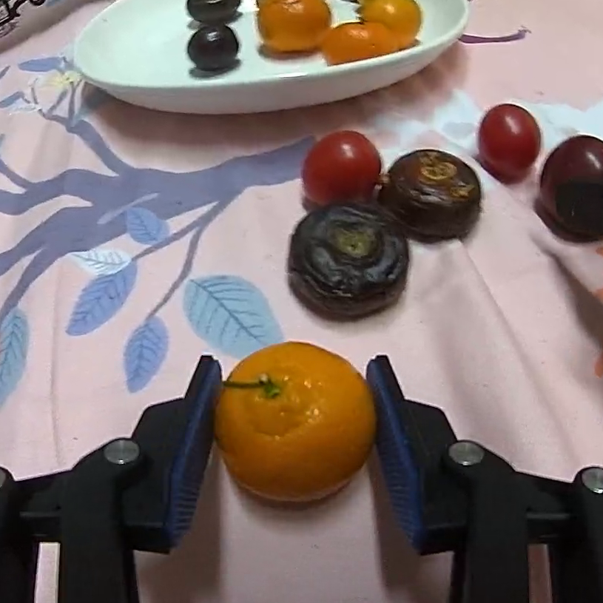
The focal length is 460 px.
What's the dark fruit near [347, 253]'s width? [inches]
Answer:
around 1.5 in
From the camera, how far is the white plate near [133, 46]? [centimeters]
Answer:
around 28.5 cm
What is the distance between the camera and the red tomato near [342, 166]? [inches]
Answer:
around 6.6 in
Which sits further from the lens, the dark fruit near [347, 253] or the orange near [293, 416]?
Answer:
the dark fruit
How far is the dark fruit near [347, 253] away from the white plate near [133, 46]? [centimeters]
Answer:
around 23.9 cm
